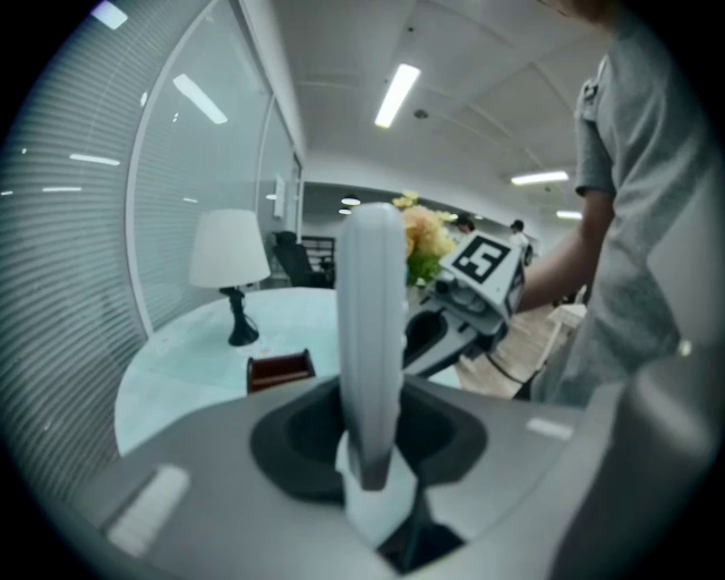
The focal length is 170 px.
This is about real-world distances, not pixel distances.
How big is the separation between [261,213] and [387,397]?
5.905ft

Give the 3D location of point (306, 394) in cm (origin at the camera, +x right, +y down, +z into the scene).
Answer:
(-2.5, 4.6, 6.6)

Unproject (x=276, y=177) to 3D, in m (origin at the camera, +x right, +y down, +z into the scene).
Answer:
(-0.994, -1.293, 1.622)

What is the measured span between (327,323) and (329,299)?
0.232 meters

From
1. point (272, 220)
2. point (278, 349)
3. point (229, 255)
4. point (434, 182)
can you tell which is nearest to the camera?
point (229, 255)

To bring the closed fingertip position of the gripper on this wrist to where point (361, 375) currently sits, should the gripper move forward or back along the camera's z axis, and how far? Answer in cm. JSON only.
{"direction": "back", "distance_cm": 4.8}

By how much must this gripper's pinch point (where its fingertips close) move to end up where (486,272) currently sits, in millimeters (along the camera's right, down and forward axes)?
(114, -71, 39)

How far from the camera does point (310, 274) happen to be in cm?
173.0

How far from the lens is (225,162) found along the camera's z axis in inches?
28.74

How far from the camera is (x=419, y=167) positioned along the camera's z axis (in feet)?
9.990

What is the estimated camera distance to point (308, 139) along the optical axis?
2.606 metres

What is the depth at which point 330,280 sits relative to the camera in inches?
82.54

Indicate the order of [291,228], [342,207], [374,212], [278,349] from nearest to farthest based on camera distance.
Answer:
[374,212]
[278,349]
[291,228]
[342,207]

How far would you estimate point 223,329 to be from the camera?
47.7cm

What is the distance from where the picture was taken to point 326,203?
13.841ft

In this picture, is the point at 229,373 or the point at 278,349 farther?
the point at 278,349

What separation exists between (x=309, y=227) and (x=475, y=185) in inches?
170.65

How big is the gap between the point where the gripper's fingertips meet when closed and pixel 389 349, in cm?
5.8

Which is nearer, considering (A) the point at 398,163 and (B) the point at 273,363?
(B) the point at 273,363

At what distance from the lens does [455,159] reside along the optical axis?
2993 millimetres

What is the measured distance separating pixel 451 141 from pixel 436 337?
465.6 cm

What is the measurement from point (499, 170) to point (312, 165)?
4.469m

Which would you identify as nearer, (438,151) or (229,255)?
(229,255)

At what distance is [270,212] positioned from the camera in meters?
1.607

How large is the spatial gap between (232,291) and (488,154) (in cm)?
503.3

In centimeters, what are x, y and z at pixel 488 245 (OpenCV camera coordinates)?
(13.5, -4.9, 15.8)

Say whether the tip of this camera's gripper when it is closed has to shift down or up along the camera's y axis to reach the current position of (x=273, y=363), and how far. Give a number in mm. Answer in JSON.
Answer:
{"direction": "down", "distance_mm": 69}
